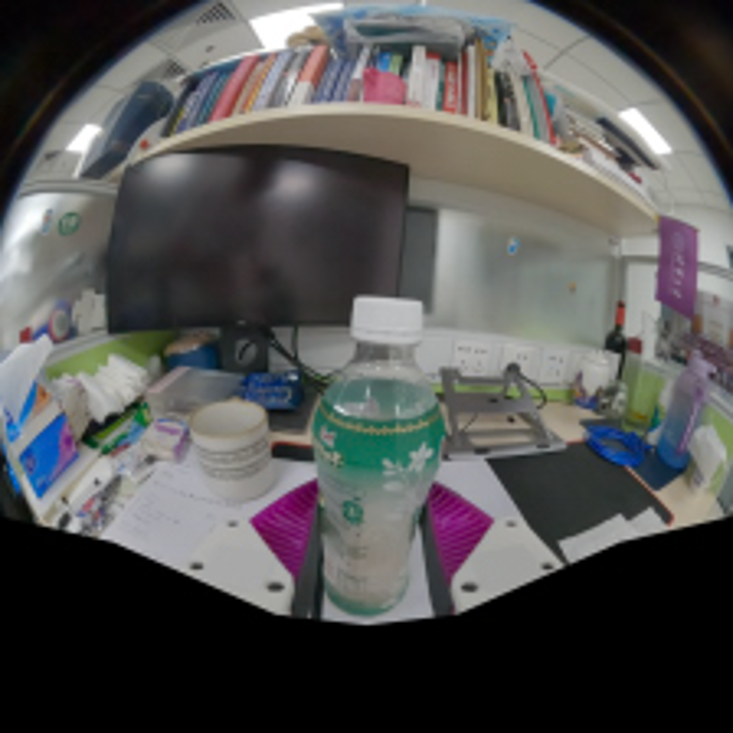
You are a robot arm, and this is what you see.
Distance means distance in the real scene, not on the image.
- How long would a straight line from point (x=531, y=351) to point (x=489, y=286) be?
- 17.9 centimetres
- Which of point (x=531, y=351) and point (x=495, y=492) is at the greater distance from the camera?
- point (x=531, y=351)
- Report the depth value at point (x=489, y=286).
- 58.4 centimetres
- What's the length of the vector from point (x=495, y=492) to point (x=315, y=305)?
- 39.7 centimetres
